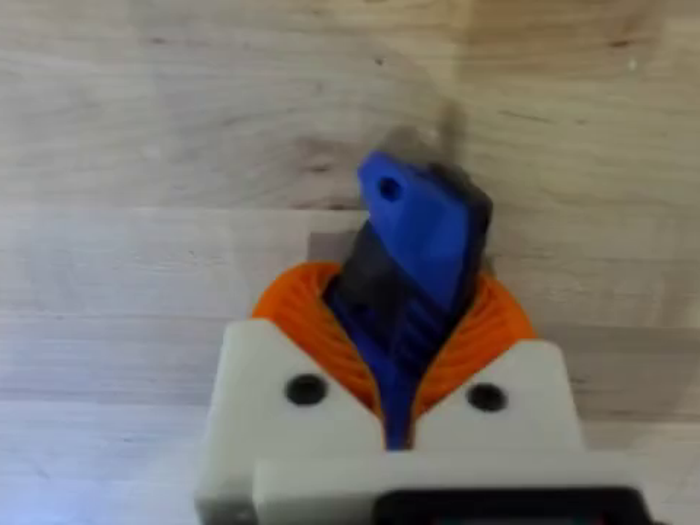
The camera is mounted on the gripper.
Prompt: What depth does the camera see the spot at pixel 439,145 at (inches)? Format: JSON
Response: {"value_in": 7.3}

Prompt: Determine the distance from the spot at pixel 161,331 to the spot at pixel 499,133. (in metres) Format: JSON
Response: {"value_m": 0.156}

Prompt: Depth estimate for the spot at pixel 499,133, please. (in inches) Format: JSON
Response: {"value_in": 7.2}

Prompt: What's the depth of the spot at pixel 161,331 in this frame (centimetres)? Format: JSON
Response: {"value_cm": 22.7}

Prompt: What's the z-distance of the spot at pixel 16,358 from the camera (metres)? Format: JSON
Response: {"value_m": 0.240}

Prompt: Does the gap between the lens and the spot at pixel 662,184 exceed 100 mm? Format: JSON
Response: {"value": true}

